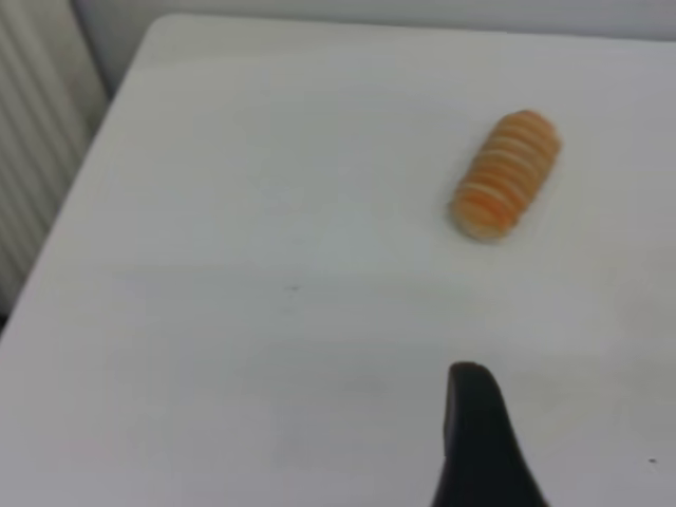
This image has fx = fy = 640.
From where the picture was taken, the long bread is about 0.560 m away.
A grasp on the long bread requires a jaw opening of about 0.065 m.
